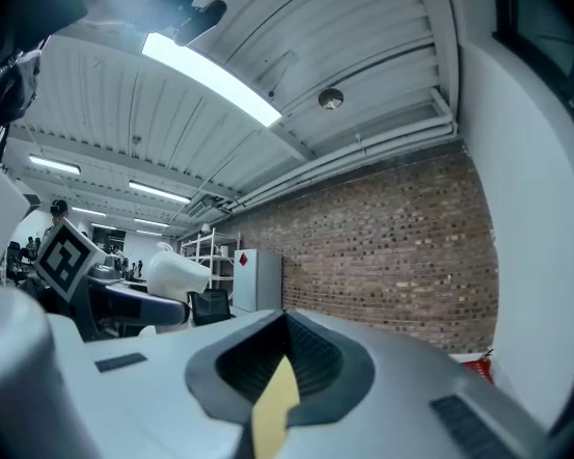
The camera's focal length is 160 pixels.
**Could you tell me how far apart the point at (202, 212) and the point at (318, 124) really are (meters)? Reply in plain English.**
Roughly 3.22 m.

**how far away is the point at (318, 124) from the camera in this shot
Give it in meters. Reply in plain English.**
Approximately 1.59 m.

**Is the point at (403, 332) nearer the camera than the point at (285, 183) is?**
Yes

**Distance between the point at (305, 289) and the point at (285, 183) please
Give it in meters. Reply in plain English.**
roughly 1.51 m

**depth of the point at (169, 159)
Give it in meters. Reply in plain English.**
It's roughly 2.01 m from the lens.

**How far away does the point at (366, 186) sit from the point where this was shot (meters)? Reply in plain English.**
I'd estimate 1.73 m.

